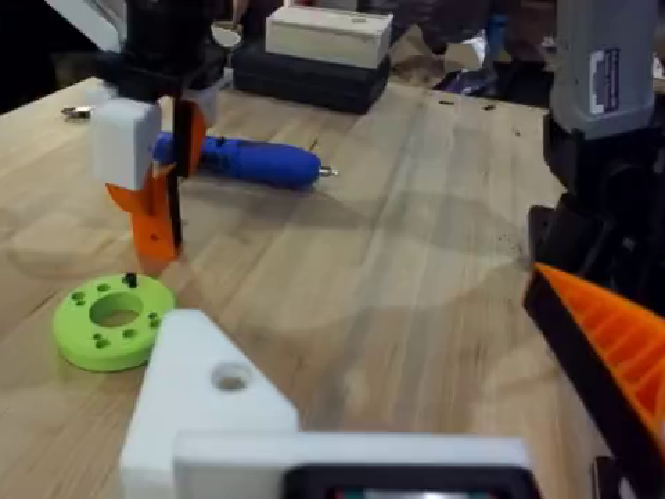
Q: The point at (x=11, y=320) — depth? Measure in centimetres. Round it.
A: 37 centimetres
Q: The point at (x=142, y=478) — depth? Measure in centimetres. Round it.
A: 11 centimetres
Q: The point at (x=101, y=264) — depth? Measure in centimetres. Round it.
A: 43 centimetres
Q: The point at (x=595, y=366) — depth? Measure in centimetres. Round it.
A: 18 centimetres
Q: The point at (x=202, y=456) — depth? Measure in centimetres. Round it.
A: 10 centimetres
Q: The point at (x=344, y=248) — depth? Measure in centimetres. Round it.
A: 49 centimetres
